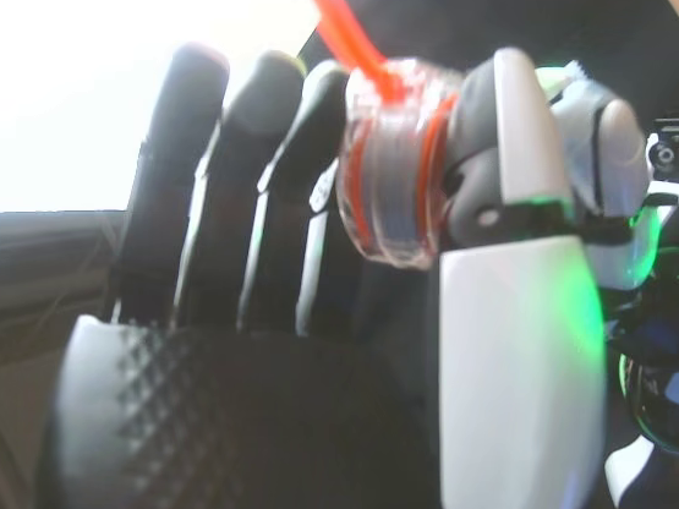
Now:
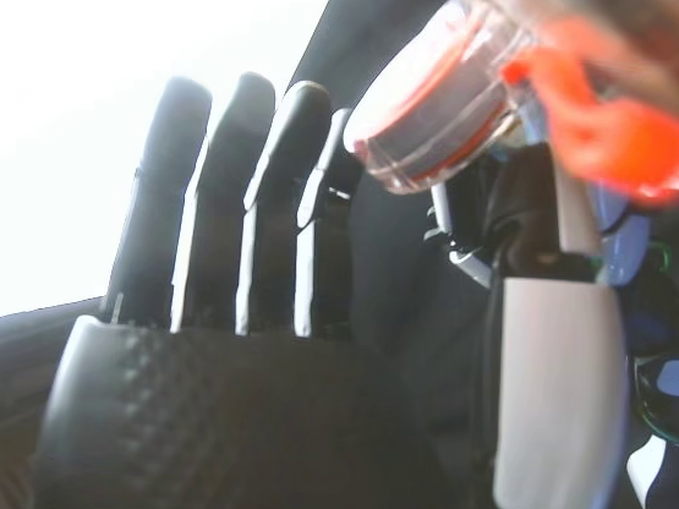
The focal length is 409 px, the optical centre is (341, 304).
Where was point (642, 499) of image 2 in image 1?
[616, 498]
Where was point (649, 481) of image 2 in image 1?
[627, 482]
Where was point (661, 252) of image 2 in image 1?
out of view
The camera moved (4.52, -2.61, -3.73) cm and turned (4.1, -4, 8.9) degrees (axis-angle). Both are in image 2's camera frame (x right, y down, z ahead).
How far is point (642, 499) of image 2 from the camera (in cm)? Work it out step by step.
Same point in image 1: (616, 498)
Lens distortion: too large to triangulate
Depth by eye ≈ 53.0 cm
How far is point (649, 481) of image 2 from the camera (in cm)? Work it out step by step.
Same point in image 1: (627, 482)
Lens distortion: too large to triangulate
Depth by eye ≈ 52.4 cm
